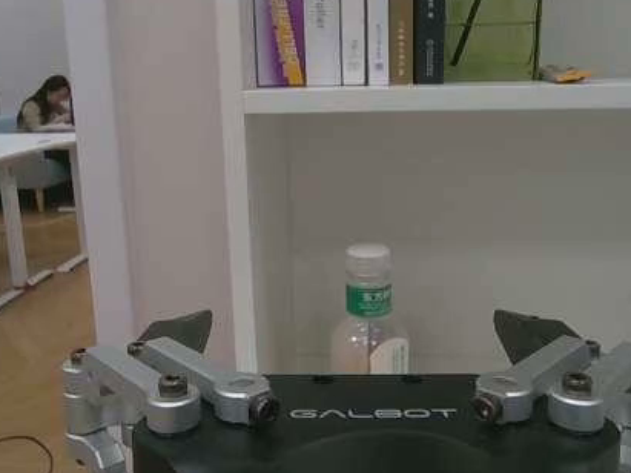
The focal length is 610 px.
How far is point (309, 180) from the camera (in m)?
0.725
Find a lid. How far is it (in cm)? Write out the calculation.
Position in the image: (367, 260)
Opposite edges: (346, 260), (390, 260)
Apparent span = 390 - 346 = 44 px
Actual span: about 3.8 cm
Distance = focal length * actual span / apparent span = 610 * 3.8 / 44 = 52.7 cm
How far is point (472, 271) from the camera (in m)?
0.731
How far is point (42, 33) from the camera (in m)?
5.383
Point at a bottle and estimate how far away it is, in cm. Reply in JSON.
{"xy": [370, 343], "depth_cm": 52.0}
